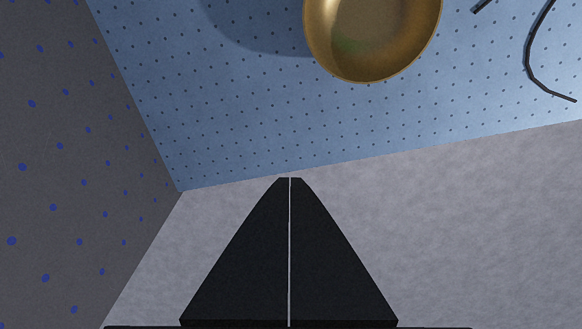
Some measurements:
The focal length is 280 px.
How far off is the point at x=526, y=264 from whoever took this picture?
1) 0.7 meters
2) 2.9 meters
3) 1.1 meters
4) 1.8 meters
-> 4
From this vantage point, how far off is the bowl at x=368, y=35?
1) 0.2 meters
2) 0.4 meters
-> 2
Give the 3D distance separating the bowl at x=368, y=35 and the point at x=427, y=230.
1) 2.2 meters
2) 1.5 meters
-> 2
In this image, is the point at x=178, y=9 over 0.31 meters away from the camera?
1) No
2) Yes
-> 2
